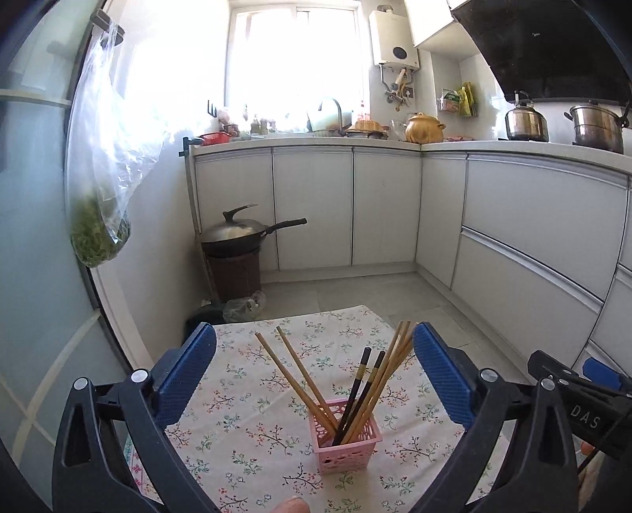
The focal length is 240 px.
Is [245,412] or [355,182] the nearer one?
[245,412]

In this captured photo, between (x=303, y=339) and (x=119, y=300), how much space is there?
0.406m

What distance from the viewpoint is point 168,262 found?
31.25 inches

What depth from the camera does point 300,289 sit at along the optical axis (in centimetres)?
130.4

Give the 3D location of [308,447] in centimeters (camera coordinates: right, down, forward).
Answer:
(-1.1, 28.6, 28.5)

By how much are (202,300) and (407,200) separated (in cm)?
121.7

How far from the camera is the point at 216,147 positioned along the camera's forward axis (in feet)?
3.382

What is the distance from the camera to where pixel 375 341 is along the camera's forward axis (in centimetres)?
50.9

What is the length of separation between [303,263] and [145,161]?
1.089 meters

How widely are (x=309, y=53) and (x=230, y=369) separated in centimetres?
210.0

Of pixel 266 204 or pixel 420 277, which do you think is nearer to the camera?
pixel 266 204

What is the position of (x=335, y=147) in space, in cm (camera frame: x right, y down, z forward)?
(9.6, -54.7, 112.1)

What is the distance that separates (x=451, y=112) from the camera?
1263 mm

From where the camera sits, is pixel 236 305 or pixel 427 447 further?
pixel 236 305

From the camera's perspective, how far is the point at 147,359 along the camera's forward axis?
41.9 cm

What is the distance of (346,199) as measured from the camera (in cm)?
122.4

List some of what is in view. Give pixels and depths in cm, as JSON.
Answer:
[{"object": "light pink lattice holder", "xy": [346, 438], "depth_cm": 24.3}]

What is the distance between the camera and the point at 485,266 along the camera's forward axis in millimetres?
801
